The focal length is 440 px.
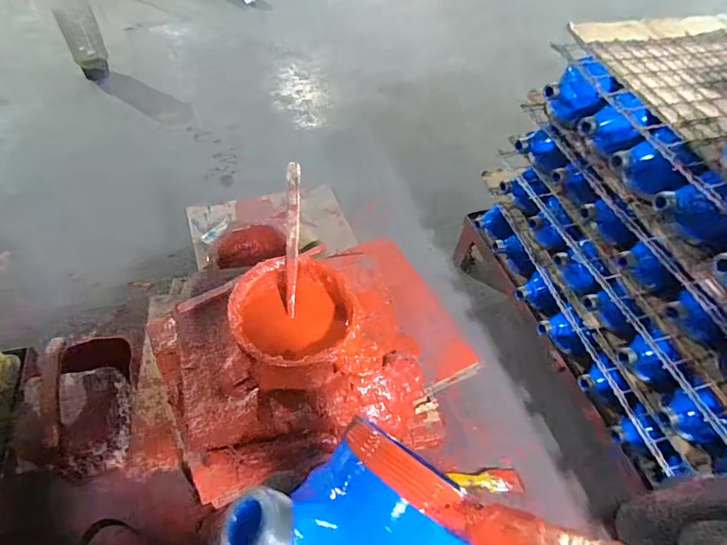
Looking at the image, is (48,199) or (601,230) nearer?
(601,230)

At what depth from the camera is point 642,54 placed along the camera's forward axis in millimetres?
730

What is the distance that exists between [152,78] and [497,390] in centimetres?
165.6

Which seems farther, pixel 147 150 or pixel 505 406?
pixel 147 150

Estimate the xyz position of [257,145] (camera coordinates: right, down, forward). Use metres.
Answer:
(-0.364, -0.430, 1.455)

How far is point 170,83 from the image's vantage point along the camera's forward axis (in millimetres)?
1628

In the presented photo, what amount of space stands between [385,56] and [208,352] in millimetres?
1577

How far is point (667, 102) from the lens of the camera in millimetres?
663

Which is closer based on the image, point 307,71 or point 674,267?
point 674,267

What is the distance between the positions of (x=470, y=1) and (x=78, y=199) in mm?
2126

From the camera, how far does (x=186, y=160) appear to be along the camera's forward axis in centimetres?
136.0

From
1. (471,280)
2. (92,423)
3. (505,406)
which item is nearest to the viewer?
(92,423)

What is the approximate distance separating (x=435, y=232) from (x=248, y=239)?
0.502 meters

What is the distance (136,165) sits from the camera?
4.484ft

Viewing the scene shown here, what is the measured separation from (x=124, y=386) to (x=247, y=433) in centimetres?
26.7

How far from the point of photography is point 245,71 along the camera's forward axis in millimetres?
1728

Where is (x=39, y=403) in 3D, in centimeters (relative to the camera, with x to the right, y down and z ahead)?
(-41.3, 16.8, 52.3)

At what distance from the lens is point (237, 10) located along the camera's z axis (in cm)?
205.5

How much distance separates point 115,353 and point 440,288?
29.91 inches

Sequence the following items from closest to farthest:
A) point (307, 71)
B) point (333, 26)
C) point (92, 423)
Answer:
point (92, 423)
point (307, 71)
point (333, 26)

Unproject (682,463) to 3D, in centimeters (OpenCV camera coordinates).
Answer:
(46.4, 28.0, 67.4)

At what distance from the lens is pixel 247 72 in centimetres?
172.5

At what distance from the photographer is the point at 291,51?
1827mm
